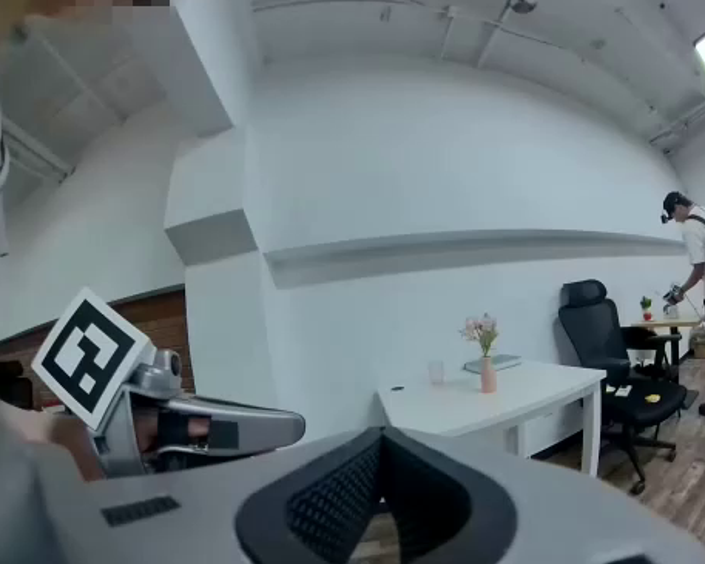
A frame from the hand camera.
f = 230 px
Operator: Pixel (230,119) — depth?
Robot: 3.4 feet
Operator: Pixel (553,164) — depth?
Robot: 4.2 feet
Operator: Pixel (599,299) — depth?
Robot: 3.5 feet
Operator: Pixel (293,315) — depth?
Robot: 4.0 feet
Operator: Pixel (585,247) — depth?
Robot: 4.2 feet
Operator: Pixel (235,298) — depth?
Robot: 3.4 feet
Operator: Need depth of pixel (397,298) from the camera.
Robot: 4.0 feet
